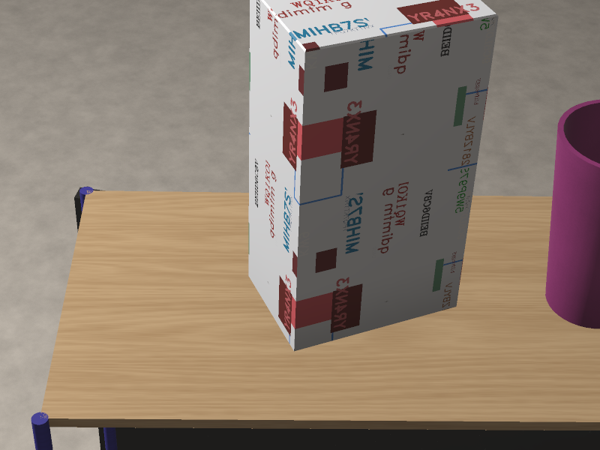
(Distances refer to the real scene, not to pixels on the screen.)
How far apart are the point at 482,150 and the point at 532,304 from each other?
2.17m

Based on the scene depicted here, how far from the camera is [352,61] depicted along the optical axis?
1.757 feet

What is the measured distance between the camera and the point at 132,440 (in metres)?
1.56

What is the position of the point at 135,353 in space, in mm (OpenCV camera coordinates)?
(-85, 67, 627)

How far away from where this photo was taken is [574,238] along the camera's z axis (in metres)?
0.62

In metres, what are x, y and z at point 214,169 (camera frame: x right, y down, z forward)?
(-0.193, -0.124, 2.714)

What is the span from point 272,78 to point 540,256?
22.0 cm

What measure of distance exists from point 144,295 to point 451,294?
0.17 meters

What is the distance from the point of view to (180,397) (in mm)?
604

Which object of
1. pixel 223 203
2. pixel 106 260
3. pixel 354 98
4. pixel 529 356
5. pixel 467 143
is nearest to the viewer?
pixel 354 98

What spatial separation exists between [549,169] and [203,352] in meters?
2.22

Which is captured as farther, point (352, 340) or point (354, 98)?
point (352, 340)

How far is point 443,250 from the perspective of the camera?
0.63m

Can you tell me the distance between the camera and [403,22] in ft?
1.79

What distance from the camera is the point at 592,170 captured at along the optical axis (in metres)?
0.59

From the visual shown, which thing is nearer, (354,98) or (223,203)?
(354,98)

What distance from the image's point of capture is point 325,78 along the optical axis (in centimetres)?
53.5

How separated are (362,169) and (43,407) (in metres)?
0.20

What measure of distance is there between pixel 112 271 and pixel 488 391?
219 mm

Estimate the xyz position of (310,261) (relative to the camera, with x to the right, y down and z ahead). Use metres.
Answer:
(0.005, 0.018, 0.598)

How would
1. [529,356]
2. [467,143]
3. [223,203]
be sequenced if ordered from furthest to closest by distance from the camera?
[223,203] → [529,356] → [467,143]

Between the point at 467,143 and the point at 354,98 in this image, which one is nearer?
the point at 354,98

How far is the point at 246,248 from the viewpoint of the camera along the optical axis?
699 mm
